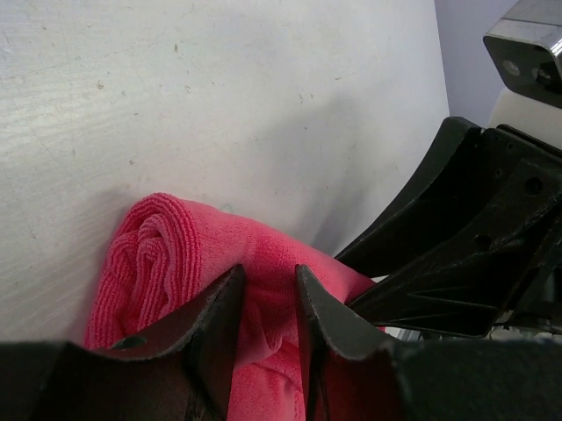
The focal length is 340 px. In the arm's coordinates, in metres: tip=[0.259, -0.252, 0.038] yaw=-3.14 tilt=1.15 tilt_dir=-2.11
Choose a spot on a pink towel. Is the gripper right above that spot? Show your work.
Pink towel: at (174, 245)
Spot straight below the gripper: (265, 269)
Gap right in the image ≈ -0.042 m
Gap up in the image ≈ 0.011 m
Image right, in the arm's axes = (cos(yaw), sin(yaw)) = (cos(-3.14), sin(-3.14)) = (-1.000, -0.002)
Image up, in the arm's axes = (-sin(yaw), cos(yaw)) = (0.002, -1.000)
Move = gap right × image right + gap up × image up = -0.042 × (-1.000, -0.002) + 0.011 × (0.002, -1.000) = (0.042, -0.011) m
New position = tip + move = (0.259, -0.252) + (0.042, -0.011) = (0.301, -0.263) m
Length of the move = √(0.042² + (-0.011)²) = 0.043 m
Lined up (within 0.02 m)? 0.043 ≥ 0.02, so no
